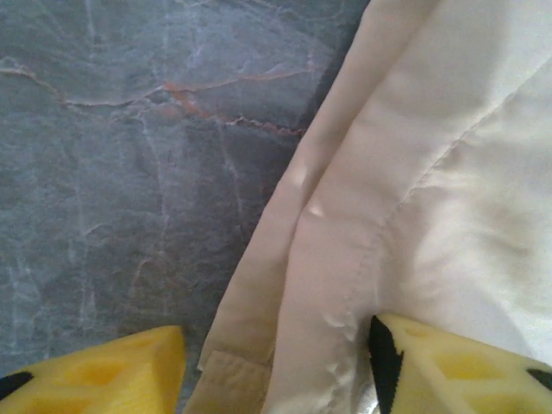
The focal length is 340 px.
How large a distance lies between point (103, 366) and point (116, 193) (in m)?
0.042

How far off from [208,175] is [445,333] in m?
0.069

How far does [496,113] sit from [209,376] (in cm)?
10.9

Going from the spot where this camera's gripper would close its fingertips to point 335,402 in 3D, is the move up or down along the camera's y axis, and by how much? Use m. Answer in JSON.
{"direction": "down", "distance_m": 0.019}

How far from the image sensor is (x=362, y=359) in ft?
0.306

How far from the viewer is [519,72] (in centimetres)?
8.8

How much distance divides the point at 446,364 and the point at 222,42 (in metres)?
0.090

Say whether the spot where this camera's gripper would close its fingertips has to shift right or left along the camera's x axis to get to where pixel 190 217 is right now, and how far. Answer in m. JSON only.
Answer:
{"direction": "left", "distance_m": 0.023}

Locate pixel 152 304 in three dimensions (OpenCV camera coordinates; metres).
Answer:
(-0.034, 0.027, 0.095)

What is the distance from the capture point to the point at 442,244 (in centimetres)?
9.5

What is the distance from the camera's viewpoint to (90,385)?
62mm

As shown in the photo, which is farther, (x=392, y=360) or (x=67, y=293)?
(x=67, y=293)

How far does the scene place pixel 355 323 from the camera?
9.1 cm

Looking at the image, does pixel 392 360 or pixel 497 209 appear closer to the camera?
pixel 392 360

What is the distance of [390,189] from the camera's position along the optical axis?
8.8cm

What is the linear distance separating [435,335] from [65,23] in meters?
0.113

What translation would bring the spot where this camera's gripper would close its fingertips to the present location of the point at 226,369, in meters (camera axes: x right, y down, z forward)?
(-0.014, 0.013, 0.005)

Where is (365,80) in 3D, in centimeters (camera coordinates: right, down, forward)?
(2.5, -3.4, 8.9)

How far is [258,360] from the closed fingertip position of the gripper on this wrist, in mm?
14

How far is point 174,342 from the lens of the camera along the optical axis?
0.082 m

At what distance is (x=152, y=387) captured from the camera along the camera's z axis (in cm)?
6.8

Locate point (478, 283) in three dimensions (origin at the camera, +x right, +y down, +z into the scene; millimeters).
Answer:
(61, 22, 99)

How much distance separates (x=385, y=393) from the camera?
7.7 centimetres
